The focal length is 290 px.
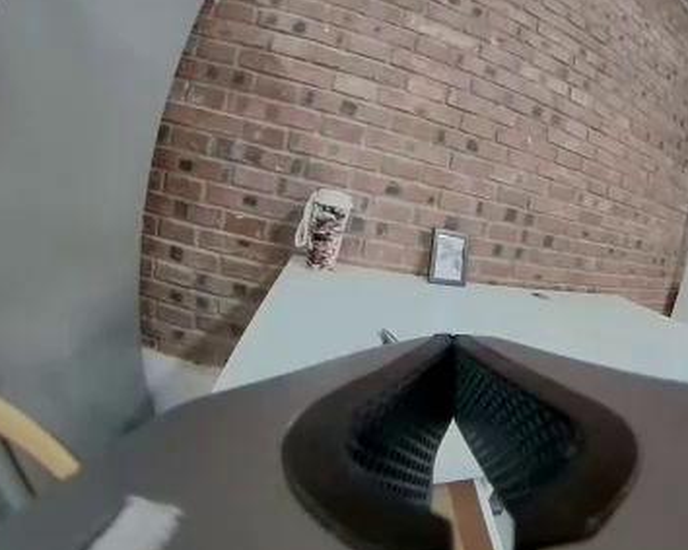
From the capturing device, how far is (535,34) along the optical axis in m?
0.553

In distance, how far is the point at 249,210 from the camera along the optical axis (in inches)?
29.29

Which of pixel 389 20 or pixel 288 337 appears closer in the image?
pixel 288 337

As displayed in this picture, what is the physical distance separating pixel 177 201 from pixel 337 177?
0.408 meters

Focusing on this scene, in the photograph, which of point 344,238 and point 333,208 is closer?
point 333,208

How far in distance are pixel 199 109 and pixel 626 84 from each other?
140.5 cm

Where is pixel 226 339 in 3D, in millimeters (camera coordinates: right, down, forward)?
(-324, 180, 859)

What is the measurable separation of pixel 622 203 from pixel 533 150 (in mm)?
489

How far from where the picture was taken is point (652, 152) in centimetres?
66.9

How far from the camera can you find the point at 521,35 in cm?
56.1

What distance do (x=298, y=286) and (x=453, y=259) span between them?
410 millimetres

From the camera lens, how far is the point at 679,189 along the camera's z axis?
0.723 meters

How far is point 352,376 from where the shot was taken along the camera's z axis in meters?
0.093

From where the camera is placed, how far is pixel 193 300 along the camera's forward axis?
0.822 meters

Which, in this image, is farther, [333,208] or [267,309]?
[333,208]

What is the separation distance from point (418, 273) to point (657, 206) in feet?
3.608

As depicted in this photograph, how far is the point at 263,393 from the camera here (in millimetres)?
87

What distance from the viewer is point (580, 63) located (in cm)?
57.3

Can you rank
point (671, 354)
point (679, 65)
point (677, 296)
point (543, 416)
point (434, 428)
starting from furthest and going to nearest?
point (677, 296) → point (679, 65) → point (671, 354) → point (434, 428) → point (543, 416)

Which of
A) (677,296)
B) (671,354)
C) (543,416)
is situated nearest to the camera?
(543,416)

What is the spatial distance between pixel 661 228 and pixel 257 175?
1563 mm

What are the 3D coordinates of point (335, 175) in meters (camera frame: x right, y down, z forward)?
(-0.029, -0.240, 0.715)

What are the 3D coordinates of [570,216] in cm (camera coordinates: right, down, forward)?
(72.6, -16.1, 75.8)
